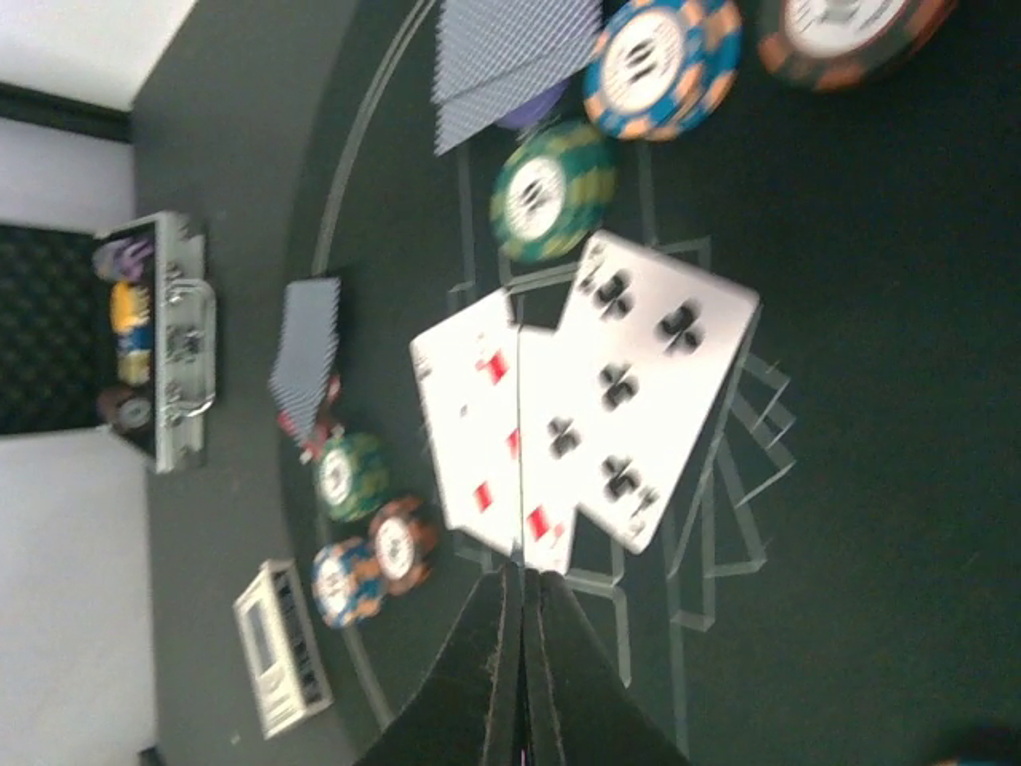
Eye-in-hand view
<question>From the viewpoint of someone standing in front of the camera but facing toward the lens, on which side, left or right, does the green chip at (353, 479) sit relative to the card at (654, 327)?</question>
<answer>right</answer>
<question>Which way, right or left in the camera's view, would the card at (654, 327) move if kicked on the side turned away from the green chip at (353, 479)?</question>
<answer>left</answer>
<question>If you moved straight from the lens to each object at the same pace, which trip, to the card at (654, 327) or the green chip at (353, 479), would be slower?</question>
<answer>the green chip</answer>
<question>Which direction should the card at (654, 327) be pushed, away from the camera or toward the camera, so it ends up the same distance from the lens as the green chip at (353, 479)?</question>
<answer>away from the camera</answer>
